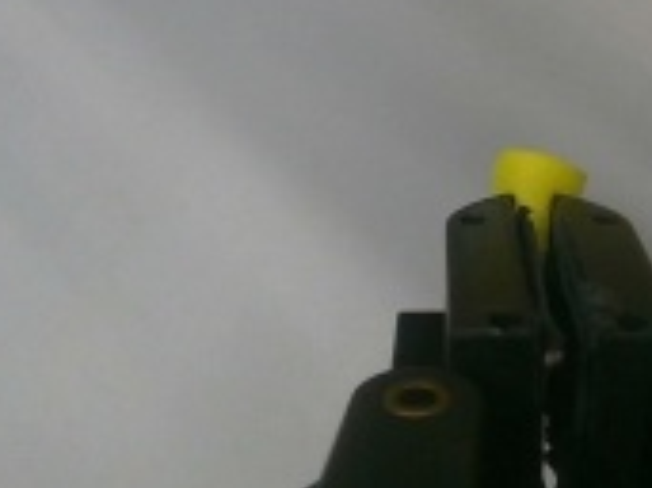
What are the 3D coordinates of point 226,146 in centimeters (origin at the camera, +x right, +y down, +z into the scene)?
(-2.5, -2.6, 22.7)

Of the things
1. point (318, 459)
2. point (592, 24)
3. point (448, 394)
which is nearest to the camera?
point (448, 394)

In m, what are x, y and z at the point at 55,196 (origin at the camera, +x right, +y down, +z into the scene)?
(-0.071, -0.013, 0.233)

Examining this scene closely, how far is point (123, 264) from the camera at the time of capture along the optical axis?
222 mm

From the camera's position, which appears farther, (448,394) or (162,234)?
(162,234)

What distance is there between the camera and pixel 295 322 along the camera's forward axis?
0.678ft

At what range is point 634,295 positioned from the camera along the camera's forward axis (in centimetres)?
7.9

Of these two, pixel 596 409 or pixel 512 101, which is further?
pixel 512 101

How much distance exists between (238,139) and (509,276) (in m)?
0.151

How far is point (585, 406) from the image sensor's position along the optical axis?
2.95 inches

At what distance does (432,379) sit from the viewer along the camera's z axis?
0.074m

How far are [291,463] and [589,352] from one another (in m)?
0.131

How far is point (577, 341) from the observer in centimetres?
7.9

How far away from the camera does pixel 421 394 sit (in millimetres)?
73

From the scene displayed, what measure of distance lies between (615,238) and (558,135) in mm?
122

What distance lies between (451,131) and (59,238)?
10.6 cm

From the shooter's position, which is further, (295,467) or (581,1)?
(581,1)

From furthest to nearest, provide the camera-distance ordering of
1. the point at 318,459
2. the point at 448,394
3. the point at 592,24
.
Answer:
1. the point at 592,24
2. the point at 318,459
3. the point at 448,394

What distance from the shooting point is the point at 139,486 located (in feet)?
0.660

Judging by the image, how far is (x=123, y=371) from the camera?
0.695ft

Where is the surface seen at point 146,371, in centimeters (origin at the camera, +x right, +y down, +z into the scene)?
(-4.2, 3.1, 21.0)

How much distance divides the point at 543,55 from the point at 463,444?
172mm

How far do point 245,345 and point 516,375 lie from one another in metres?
0.136
